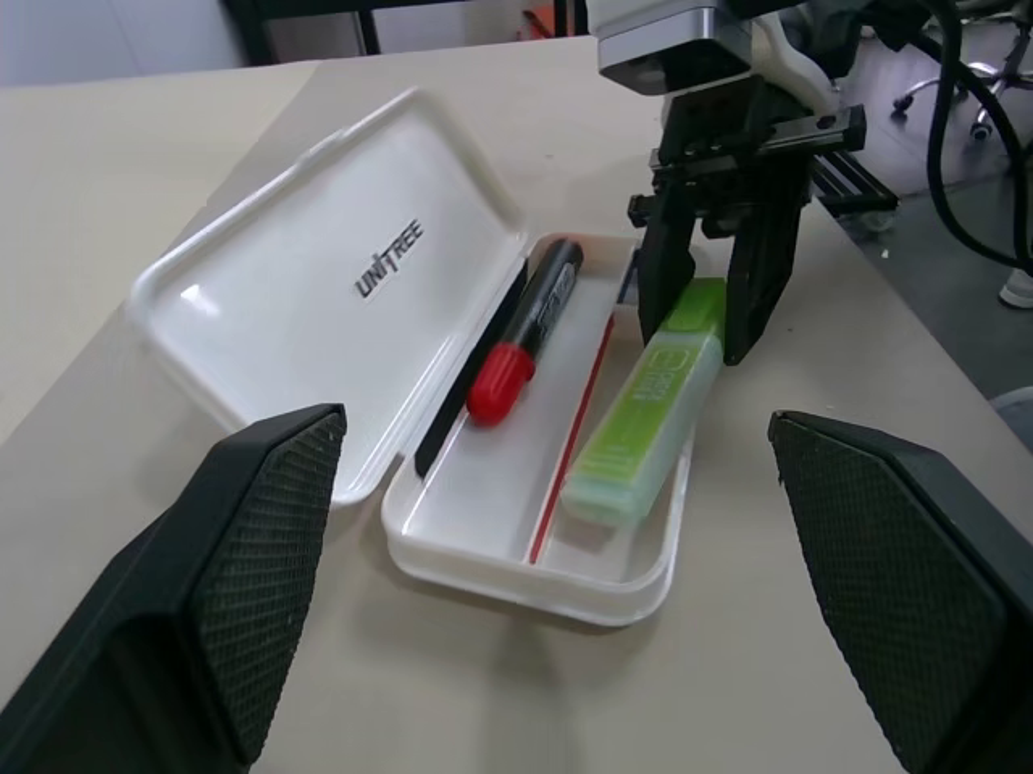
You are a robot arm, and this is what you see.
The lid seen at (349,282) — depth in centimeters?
22
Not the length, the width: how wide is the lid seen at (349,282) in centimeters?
9
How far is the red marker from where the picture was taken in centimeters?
23
